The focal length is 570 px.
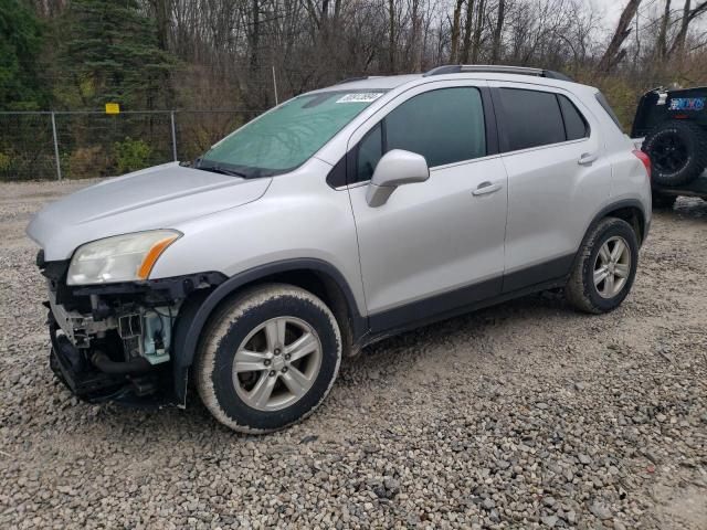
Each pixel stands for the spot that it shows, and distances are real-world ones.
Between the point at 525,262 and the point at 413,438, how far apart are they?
1528 millimetres

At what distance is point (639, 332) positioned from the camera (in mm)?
4137

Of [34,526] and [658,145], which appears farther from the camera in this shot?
[658,145]

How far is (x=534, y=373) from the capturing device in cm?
356

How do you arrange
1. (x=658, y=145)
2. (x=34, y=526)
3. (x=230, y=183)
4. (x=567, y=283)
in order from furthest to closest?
(x=658, y=145) > (x=567, y=283) > (x=230, y=183) > (x=34, y=526)

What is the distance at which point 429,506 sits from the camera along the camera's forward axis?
2418 mm

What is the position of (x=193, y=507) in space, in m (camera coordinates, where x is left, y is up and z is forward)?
(0.68, -1.04, 2.42)

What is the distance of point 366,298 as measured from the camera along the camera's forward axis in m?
3.08

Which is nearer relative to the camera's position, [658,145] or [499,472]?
[499,472]

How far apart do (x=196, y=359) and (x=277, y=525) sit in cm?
82

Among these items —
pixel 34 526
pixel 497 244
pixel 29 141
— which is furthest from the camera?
pixel 29 141

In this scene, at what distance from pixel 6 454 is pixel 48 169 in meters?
13.2

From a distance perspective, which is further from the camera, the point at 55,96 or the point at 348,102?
the point at 55,96

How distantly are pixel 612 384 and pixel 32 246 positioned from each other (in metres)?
6.51

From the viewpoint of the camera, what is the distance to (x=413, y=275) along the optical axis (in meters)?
3.24

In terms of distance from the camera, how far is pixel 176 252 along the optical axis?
2.46 meters

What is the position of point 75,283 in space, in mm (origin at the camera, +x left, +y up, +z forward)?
(1193, -78, 2430)

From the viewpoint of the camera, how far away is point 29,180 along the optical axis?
550 inches

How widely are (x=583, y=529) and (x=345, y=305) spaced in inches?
59.1

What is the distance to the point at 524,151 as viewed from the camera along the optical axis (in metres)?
3.74

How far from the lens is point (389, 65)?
58.6 feet

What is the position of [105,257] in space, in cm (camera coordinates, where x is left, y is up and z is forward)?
(108, 3, 245)

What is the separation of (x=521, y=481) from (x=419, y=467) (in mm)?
464
